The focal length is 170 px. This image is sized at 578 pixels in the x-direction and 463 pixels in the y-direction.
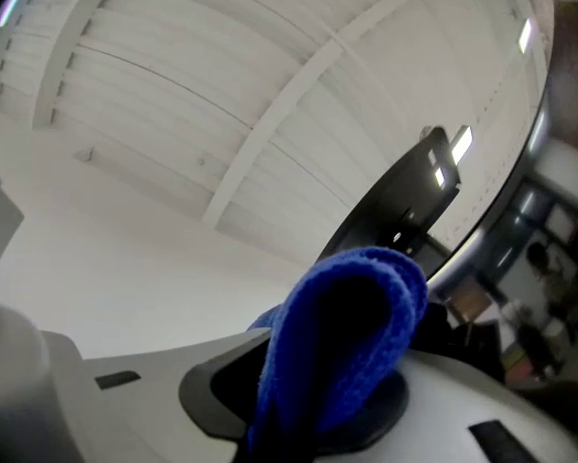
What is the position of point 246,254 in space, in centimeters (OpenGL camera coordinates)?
(-28.3, -14.7, -107.5)

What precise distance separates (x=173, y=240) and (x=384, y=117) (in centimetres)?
173.1

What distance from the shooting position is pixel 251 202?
1.288 m

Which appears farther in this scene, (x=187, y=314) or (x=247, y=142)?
(x=247, y=142)

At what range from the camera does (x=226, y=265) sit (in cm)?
88.4

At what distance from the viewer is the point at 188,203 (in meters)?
1.181

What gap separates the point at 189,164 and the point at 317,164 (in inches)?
36.84

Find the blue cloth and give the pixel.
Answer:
(346, 333)

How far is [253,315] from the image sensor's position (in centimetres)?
71.7

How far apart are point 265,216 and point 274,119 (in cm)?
73.0

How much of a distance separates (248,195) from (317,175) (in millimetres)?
564

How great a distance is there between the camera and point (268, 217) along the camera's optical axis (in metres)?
1.385

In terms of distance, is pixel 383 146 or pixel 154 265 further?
pixel 383 146

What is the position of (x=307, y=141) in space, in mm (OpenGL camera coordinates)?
(131, 656, -1134)

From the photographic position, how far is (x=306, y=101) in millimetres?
985

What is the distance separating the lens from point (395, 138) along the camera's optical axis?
3.965 ft

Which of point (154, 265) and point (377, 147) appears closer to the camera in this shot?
point (154, 265)

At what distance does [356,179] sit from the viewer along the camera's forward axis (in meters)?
1.357
